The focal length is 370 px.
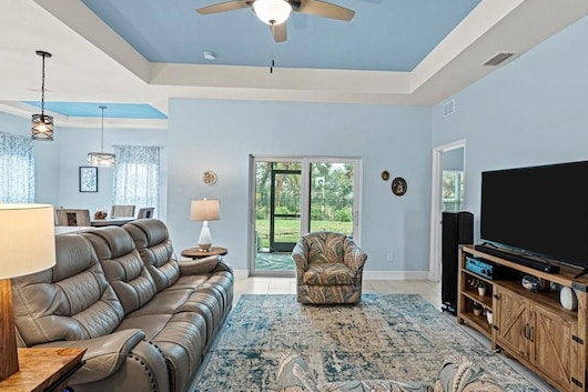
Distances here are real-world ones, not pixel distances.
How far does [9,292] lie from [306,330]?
277 centimetres

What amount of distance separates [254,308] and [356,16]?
11.1 feet

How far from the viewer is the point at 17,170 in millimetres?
7380

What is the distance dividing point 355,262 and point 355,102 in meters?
2.59

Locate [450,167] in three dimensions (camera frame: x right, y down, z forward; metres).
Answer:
(3.10, -0.57, 7.16)

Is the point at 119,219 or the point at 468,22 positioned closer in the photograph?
the point at 468,22

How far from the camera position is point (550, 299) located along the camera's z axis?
277 cm

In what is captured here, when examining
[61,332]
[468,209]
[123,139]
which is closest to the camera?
[61,332]

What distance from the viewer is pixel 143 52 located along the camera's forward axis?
4.64 meters

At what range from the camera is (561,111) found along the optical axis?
303 centimetres

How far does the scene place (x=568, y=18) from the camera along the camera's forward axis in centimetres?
280

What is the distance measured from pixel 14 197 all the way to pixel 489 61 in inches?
330

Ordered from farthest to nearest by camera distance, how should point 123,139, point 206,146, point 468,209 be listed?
point 123,139 > point 206,146 > point 468,209

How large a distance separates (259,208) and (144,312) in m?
3.23

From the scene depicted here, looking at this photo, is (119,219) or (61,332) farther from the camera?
(119,219)

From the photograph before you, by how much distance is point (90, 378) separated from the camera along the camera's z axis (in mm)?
1821

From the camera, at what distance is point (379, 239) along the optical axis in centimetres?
593

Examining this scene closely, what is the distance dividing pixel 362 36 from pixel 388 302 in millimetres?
3209

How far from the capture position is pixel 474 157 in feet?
14.8

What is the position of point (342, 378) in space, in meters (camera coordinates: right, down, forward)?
(0.37, 1.37, 2.79)

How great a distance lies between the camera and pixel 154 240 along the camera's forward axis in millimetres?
3891

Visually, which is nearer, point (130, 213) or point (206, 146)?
point (206, 146)

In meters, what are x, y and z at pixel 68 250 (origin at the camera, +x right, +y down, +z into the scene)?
(-1.49, 0.36, 2.50)
